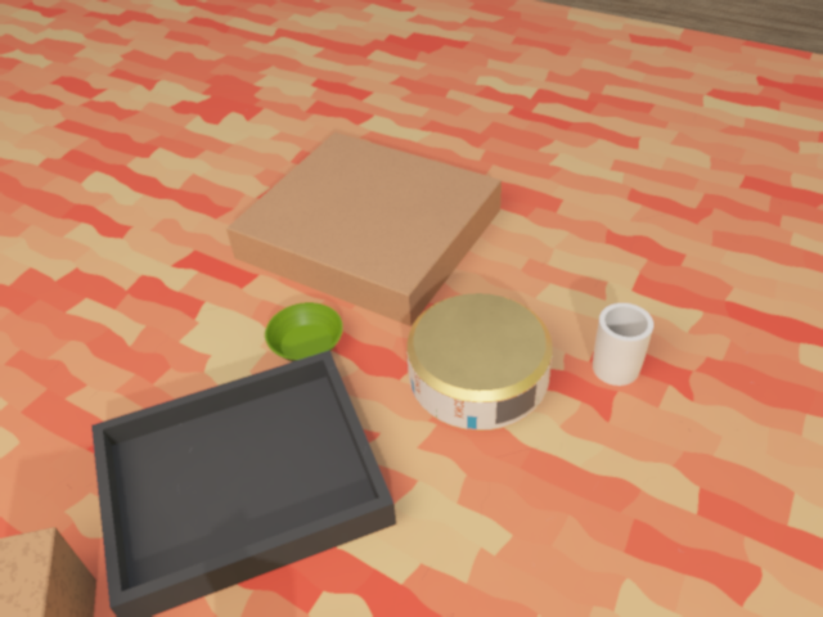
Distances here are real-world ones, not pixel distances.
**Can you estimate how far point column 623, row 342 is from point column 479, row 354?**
8.2 centimetres

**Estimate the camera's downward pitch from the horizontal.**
45°

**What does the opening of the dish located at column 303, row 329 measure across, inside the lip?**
4.7 centimetres

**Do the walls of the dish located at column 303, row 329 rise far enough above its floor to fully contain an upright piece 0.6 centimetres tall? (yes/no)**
Yes

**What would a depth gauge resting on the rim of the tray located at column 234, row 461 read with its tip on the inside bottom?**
1.6 centimetres

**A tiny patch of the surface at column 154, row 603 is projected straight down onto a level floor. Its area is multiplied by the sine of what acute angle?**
0°

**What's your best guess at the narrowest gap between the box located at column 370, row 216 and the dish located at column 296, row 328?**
2.0 centimetres

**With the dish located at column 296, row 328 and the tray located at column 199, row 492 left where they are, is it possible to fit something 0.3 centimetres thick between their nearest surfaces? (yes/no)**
Yes

